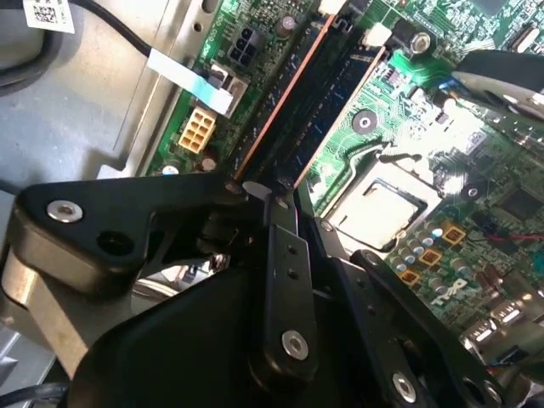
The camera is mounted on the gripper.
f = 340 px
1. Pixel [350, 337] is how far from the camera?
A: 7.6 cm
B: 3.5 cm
A
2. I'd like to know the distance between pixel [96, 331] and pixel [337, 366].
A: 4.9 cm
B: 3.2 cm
A
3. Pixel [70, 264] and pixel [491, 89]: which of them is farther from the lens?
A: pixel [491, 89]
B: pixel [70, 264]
A
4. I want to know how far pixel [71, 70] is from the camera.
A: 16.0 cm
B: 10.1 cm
A
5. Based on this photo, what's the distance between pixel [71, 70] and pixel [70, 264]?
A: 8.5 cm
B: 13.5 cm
B
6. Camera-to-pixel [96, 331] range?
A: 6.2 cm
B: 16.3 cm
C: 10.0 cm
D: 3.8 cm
A
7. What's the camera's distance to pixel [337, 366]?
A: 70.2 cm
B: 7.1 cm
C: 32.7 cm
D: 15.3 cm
B
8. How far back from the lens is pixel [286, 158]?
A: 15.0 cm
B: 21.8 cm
A
